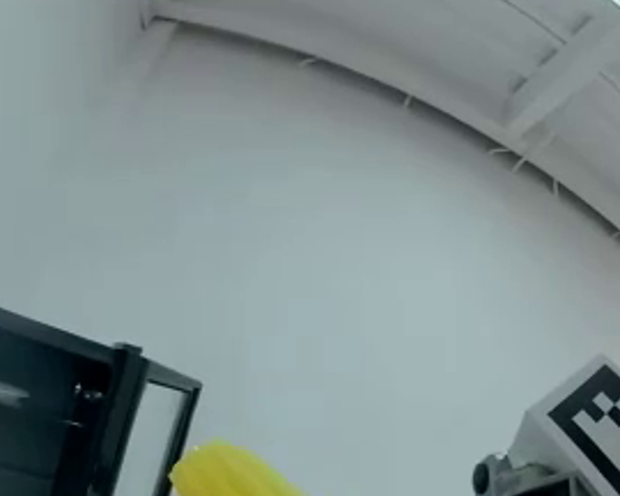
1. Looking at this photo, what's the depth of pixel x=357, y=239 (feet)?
about 5.1 feet
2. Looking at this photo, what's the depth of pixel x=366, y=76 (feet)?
about 6.6 feet
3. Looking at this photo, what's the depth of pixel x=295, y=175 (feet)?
about 5.2 feet
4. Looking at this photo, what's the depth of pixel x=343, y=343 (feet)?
about 4.4 feet
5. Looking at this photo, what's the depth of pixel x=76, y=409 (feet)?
about 1.8 feet
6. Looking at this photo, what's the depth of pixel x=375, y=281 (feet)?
about 4.9 feet
